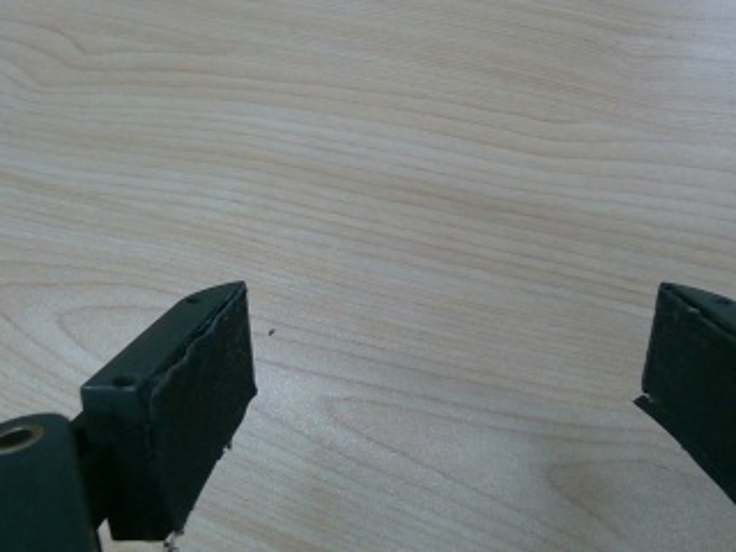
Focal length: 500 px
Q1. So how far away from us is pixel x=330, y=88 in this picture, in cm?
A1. Estimated at 20.6 cm.

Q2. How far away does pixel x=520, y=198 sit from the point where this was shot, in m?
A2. Somewhere near 0.165 m.

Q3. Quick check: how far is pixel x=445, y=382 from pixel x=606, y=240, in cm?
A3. Looks like 7.1 cm.

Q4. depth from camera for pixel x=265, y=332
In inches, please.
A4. Roughly 5.8 in from the viewpoint.

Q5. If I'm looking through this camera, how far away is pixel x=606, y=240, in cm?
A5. Depth: 15.3 cm.

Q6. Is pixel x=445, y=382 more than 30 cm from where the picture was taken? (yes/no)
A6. No.

